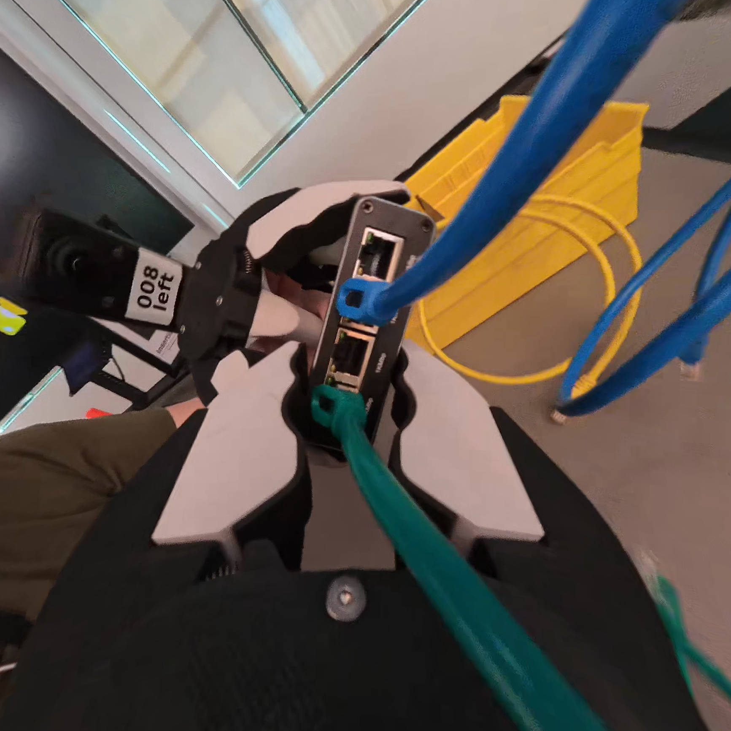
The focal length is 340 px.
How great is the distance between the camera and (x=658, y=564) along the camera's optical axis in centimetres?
20.2

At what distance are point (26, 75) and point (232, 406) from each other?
4.922 feet

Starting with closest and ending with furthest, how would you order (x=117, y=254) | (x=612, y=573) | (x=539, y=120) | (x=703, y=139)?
(x=539, y=120), (x=612, y=573), (x=117, y=254), (x=703, y=139)

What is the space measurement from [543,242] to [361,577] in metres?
0.34

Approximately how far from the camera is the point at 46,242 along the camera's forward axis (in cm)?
13.9

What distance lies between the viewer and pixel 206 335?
18.5cm

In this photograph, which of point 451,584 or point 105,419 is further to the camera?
point 105,419

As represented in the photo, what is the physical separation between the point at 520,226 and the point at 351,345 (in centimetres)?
25.7

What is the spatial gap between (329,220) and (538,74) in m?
3.06

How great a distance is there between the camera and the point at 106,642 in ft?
0.16

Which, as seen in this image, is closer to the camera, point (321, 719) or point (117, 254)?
point (321, 719)

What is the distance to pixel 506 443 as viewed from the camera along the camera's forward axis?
84 mm

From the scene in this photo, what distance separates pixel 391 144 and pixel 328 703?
115.96 inches

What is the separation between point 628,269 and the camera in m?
0.31

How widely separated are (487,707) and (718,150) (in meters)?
0.48

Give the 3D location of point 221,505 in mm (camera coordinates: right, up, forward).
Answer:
(-29, -28, 67)

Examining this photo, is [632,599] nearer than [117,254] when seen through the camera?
Yes

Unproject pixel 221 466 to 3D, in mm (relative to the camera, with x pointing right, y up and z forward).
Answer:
(-32, -22, 75)

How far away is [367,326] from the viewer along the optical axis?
0.359 ft

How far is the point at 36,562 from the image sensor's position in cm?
28.4

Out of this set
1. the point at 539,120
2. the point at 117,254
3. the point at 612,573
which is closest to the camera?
the point at 539,120

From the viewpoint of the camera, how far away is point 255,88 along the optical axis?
7.153 ft

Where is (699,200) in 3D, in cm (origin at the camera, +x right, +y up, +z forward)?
(28.9, 14.4, 30.8)
